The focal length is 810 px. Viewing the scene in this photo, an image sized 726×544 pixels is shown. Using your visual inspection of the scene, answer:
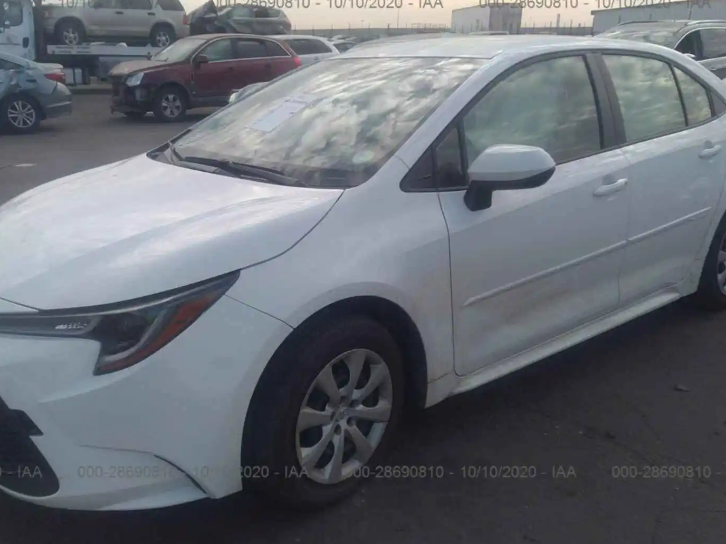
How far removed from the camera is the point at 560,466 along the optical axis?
3.31 m

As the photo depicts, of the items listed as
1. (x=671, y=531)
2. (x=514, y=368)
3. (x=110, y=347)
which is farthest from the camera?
(x=514, y=368)

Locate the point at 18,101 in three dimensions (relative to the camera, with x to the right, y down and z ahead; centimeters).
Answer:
(-556, -275, 1291)

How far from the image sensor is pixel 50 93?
1316cm

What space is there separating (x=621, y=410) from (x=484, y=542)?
4.20 feet

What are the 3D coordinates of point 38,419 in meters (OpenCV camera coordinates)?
(-0.98, 0.45, 2.41)

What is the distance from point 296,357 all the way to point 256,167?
1.02 m

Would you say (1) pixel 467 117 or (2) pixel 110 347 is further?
(1) pixel 467 117

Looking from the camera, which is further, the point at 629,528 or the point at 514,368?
the point at 514,368

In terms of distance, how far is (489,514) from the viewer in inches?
117

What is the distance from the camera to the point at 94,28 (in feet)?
66.4

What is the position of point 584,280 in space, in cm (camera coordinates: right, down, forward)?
(102, 4, 377)

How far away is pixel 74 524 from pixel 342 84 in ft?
7.29

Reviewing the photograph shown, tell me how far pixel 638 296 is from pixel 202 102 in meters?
12.3

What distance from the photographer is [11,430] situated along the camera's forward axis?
8.14ft

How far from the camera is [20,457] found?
98.9 inches

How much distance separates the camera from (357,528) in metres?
2.88

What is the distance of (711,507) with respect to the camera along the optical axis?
3.05 meters

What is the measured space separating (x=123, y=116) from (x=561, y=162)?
14333 mm

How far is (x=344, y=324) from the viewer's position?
2.80 meters

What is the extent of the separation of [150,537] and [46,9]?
19.5 m

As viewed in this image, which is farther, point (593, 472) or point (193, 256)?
point (593, 472)

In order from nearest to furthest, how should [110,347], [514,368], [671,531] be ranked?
1. [110,347]
2. [671,531]
3. [514,368]
